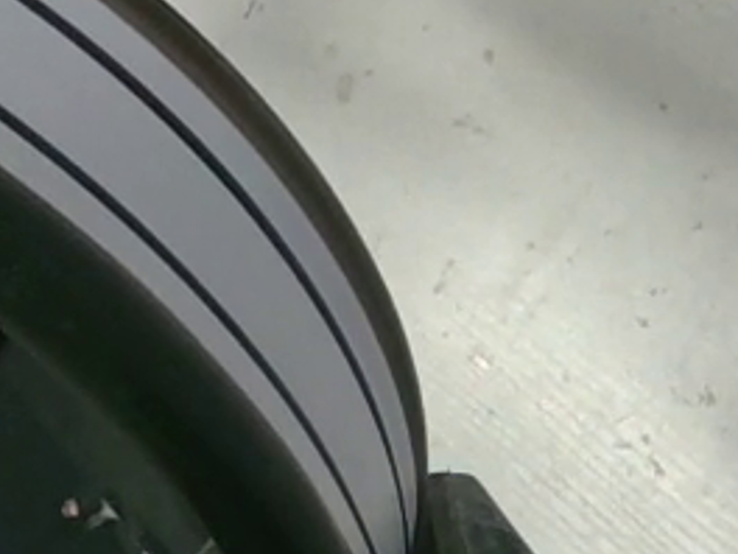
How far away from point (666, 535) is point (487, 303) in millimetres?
105

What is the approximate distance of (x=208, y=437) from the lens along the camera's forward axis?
0.083m

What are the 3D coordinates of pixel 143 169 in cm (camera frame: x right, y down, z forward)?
(-1.7, -0.8, 9.3)

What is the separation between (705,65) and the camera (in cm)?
41.3

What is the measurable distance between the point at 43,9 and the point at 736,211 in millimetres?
340

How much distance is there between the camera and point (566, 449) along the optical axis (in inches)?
16.60

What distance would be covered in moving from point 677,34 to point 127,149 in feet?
1.172

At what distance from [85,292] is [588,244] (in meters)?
0.360

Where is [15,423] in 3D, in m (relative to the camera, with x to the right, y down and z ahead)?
(-0.161, 0.068, 0.554)

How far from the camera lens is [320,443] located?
0.098 m

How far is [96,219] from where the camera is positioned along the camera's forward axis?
87 millimetres

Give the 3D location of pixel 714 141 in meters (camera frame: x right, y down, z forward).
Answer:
(0.116, -0.045, 0.408)

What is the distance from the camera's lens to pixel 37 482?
0.542m

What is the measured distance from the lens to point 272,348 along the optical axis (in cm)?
9.7

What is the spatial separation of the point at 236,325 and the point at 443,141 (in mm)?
374

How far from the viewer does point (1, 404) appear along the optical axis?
560 millimetres

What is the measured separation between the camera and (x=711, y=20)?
414 millimetres

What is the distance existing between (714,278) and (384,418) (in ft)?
1.019
